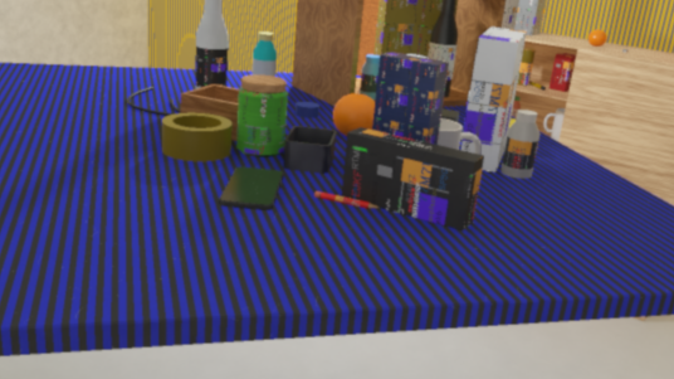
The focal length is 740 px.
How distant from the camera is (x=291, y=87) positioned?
1.697 meters

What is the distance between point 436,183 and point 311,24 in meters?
0.756

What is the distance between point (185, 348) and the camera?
7.203 feet

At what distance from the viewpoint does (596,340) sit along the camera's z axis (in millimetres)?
2456

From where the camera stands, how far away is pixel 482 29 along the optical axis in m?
1.694

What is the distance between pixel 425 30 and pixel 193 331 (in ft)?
3.796

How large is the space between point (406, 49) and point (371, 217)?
0.806m

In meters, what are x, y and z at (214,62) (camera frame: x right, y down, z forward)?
(-0.230, -0.238, 1.415)

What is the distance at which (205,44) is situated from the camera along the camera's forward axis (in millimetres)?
1404

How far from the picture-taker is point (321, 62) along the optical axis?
1594 mm

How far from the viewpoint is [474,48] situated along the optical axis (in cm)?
172.0

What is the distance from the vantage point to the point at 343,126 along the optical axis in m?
1.312

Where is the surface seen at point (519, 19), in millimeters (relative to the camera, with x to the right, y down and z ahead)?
(666, -616, 2747)

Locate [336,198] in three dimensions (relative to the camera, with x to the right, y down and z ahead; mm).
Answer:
(-1, 12, 1022)

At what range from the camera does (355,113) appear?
129.8cm
